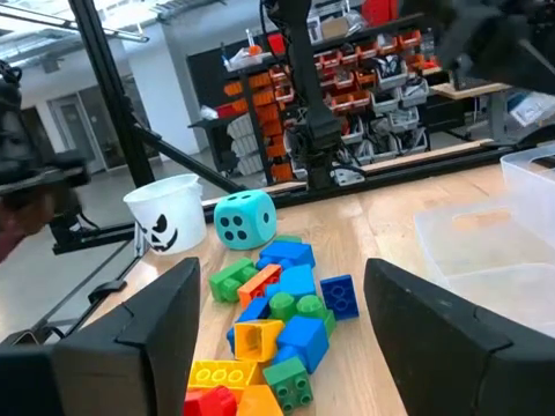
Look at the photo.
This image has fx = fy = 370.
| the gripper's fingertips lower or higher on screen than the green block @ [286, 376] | higher |
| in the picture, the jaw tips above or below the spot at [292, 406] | above |
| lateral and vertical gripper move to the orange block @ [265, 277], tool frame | 4 mm right / 179 mm down |
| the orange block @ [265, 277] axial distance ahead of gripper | 298 mm |
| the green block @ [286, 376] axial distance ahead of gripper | 136 mm |
